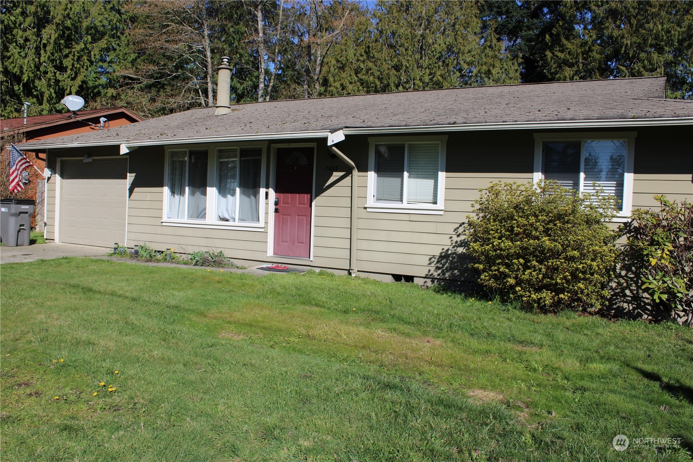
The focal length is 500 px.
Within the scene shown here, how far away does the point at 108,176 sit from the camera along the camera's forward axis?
11648 mm

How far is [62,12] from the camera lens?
27.0 m

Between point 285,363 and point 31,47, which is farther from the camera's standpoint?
point 31,47

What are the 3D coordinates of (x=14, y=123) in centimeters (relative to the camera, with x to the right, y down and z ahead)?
(-1115, -359, 1686)

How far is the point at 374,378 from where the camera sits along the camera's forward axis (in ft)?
13.2

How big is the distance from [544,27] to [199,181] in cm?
2169

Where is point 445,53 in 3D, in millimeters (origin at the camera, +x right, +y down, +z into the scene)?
(3910, -6999, 19781)

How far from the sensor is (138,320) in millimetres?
5543

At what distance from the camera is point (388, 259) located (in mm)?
8398

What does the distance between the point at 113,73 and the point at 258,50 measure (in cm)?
783

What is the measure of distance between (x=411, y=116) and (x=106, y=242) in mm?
7636

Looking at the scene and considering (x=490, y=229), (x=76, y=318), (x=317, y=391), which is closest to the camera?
(x=317, y=391)

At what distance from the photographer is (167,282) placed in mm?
7555

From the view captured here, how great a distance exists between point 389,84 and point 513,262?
1497cm

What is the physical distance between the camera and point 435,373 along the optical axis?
13.8ft

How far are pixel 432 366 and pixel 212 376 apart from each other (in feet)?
6.08

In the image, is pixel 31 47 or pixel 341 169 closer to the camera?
pixel 341 169

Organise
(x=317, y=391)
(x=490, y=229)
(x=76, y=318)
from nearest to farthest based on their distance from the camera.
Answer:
(x=317, y=391)
(x=76, y=318)
(x=490, y=229)

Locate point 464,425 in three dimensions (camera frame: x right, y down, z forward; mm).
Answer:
(760, 1252, 3234)

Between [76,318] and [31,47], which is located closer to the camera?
[76,318]

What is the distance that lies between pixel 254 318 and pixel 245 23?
23053 mm

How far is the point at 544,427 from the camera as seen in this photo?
10.7ft

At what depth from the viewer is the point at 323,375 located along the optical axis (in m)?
4.06
